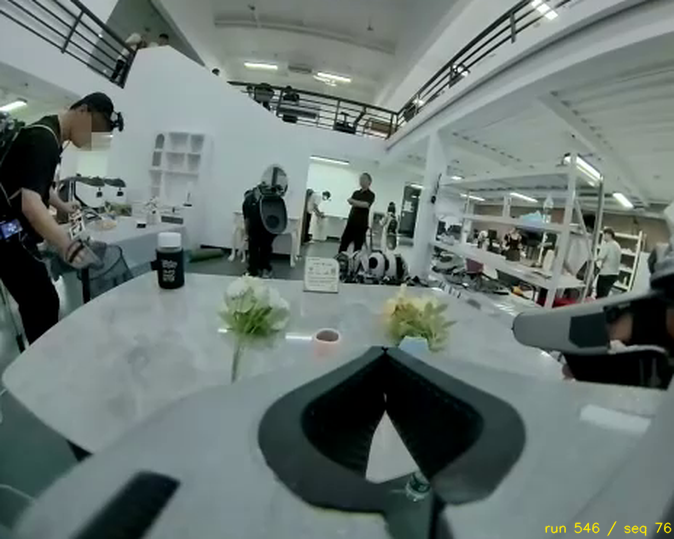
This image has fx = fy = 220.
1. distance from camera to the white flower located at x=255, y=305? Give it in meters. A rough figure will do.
0.5
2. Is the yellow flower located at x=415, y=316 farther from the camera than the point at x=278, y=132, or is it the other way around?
point at x=278, y=132
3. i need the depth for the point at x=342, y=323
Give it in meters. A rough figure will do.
0.6
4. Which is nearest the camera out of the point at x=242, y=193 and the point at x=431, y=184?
point at x=431, y=184
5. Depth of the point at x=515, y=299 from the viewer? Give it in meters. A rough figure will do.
1.8
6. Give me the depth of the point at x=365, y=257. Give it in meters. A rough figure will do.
3.2
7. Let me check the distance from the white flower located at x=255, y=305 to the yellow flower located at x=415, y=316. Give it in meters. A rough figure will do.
0.4
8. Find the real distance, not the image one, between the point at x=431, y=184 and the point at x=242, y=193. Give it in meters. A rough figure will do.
2.9
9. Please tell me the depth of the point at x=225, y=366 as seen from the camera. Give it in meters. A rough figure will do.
0.4
